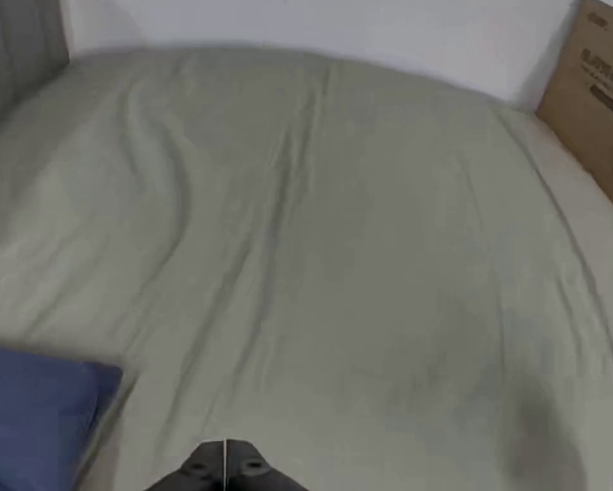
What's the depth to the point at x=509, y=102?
43.1 inches

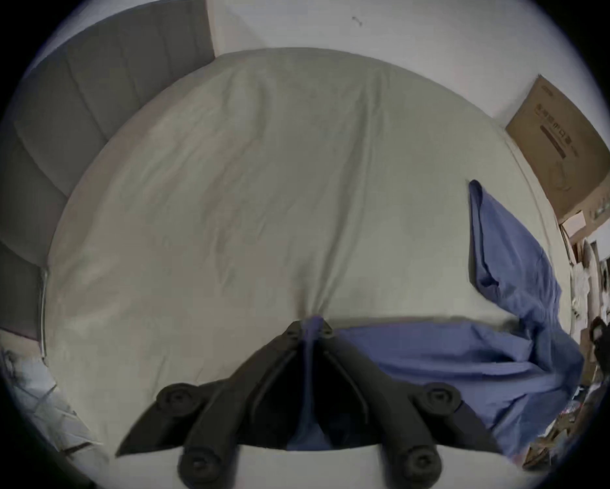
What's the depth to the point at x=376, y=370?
2.3 inches

